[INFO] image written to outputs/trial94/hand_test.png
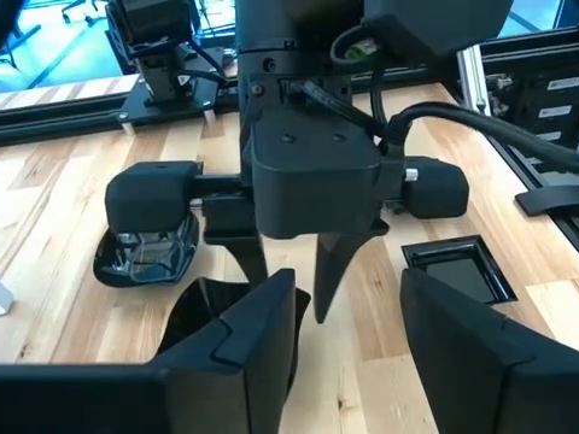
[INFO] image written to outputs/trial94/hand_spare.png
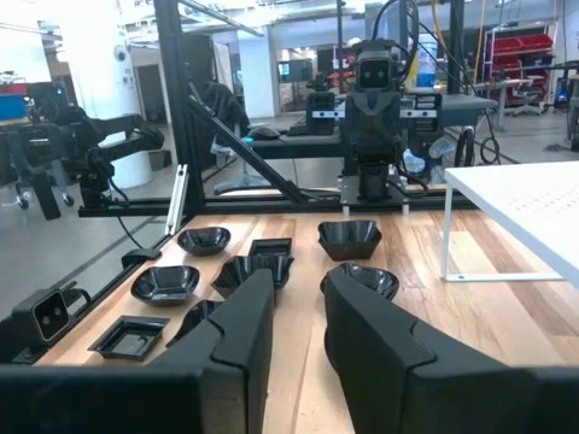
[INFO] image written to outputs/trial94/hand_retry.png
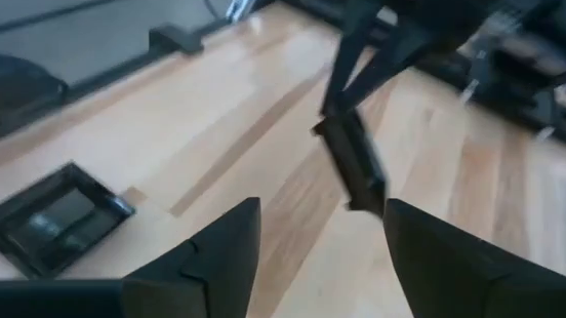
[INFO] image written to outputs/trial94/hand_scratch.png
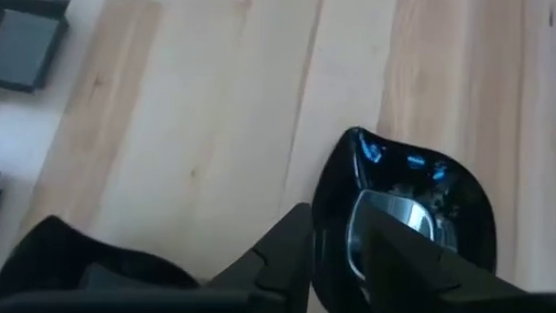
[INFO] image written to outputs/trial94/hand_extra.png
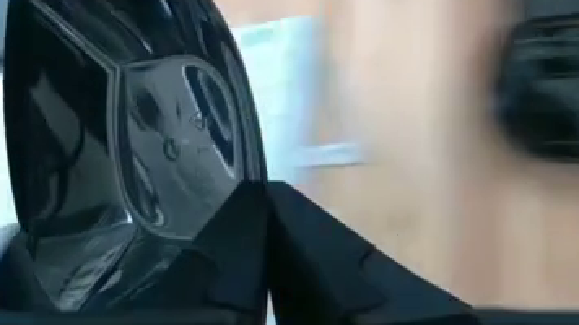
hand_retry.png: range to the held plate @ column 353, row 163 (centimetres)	14.5
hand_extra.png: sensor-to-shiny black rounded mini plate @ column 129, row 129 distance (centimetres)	14.7
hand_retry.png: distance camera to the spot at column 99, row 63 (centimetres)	166.2
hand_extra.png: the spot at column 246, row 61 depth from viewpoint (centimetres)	43.2
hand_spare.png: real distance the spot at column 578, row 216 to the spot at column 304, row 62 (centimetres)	428.6
